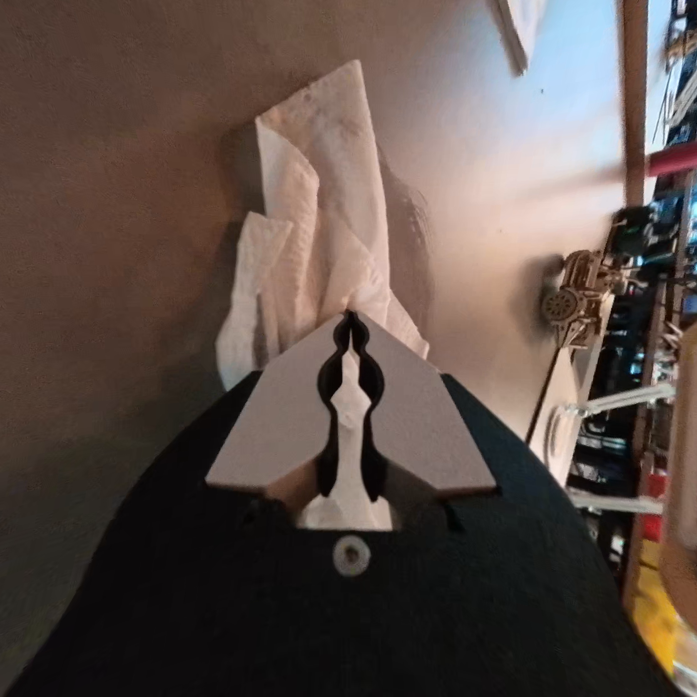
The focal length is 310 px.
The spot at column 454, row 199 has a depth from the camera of 21.9 centimetres.
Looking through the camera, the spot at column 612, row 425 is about 171.6 centimetres away.
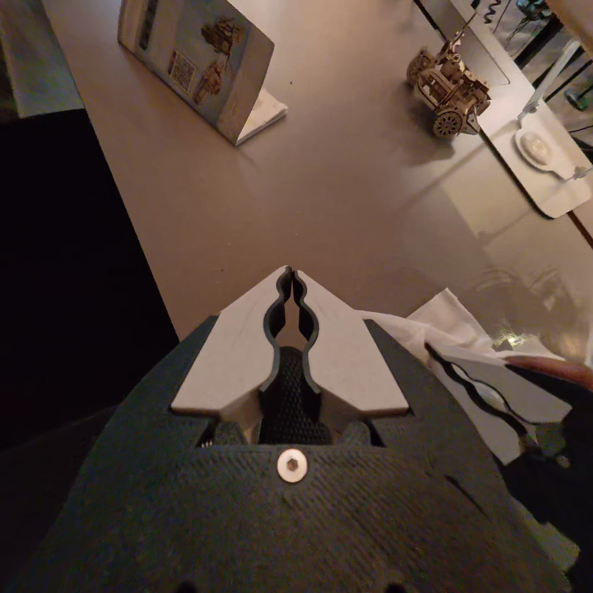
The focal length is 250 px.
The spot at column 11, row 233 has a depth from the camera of 32.6 centimetres.
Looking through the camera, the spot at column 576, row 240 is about 38.3 centimetres away.
